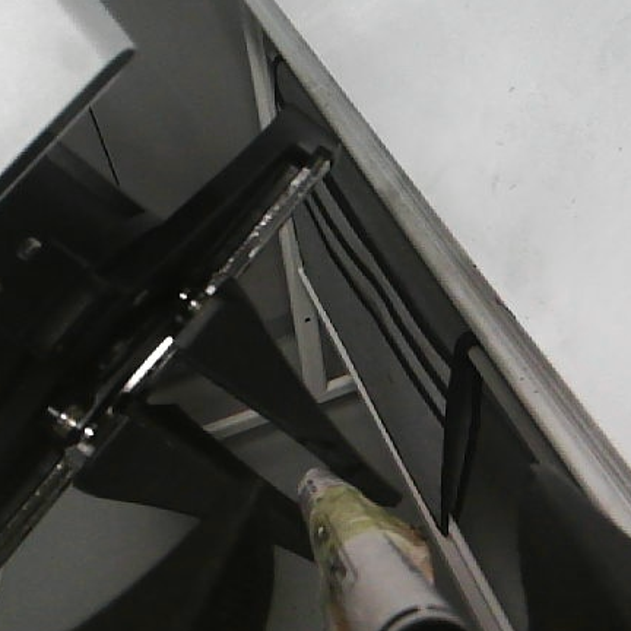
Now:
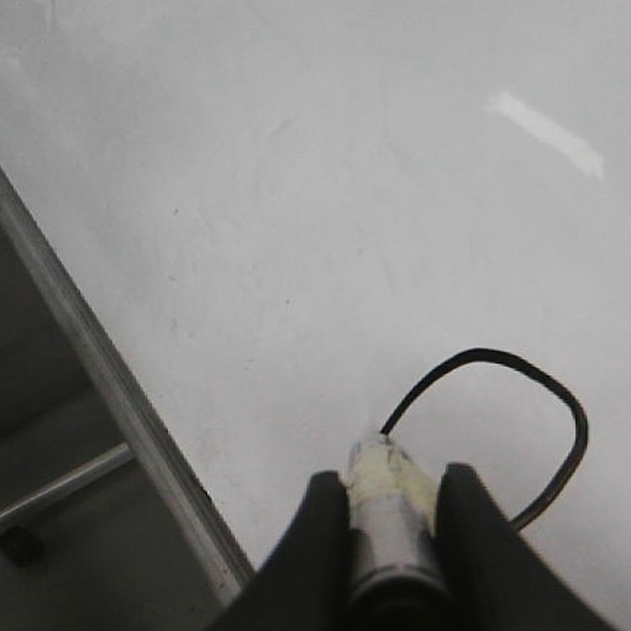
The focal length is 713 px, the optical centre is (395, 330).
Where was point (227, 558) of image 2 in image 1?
[527, 360]
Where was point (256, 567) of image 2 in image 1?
[557, 368]
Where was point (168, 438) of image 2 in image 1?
[475, 273]
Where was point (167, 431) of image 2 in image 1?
[474, 268]
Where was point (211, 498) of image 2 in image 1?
[514, 315]
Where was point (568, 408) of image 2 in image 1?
out of view
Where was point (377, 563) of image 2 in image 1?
moved
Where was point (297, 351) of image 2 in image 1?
[623, 188]
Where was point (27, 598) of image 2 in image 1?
[182, 519]
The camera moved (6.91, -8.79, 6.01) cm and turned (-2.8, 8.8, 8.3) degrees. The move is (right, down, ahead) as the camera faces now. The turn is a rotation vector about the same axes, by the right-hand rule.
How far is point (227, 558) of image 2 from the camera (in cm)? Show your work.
In image 1: (527, 360)
Lens distortion: small
With the camera's turn undone = (527, 360) rotated by (2.8, -8.8, -8.3) degrees = (417, 314)
Parallax in y = 314 - 558 = -244 px
Pixels from centre = 314 - 330 = -16 px
Depth = (focal length · move down - pixels from centre · move ahead) / parallax = (713 · (-8.79) - (-16) · 6.01) / (-244) = (-6267.27 - (-96.16)) / (-244) = -6171.11 / (-244) = 25.3 cm
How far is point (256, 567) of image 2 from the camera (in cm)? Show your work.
In image 1: (557, 368)
Lens distortion: small
With the camera's turn undone = (557, 368) rotated by (2.8, -8.8, -8.3) degrees = (446, 317)
Parallax in y = 317 - 567 = -250 px
Pixels from centre = 317 - 330 = -13 px
Depth = (focal length · move down - pixels from centre · move ahead) / parallax = (713 · (-8.79) - (-13) · 6.01) / (-250) = (-6267.27 - (-78.13)) / (-250) = -6189.14 / (-250) = 24.8 cm
